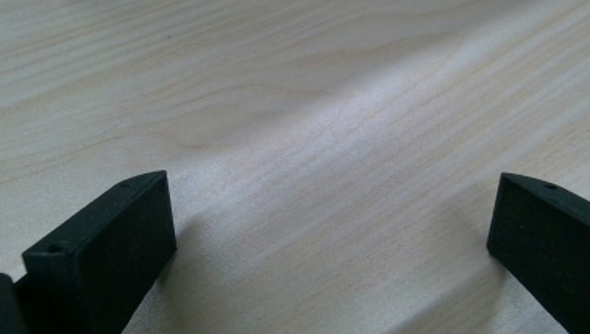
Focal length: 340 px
### How far is pixel (469,145) from where the picture was taken?
About 18.3 cm.

### Q: distance between pixel (131,220) and pixel (292,316)?
About 8.3 cm.

### distance from camera to pixel (66,320)?
About 7.3 cm.

### How far off is pixel (53,297) from whoever took this picture?
About 7.1 cm.

### distance from camera to pixel (131,220)?
About 9.0 cm.

### How far is pixel (469,145) to pixel (53,297)?
About 18.8 cm.

### Measure the straight-line distance from pixel (366,103) to pixel (66,320).
About 16.8 cm.

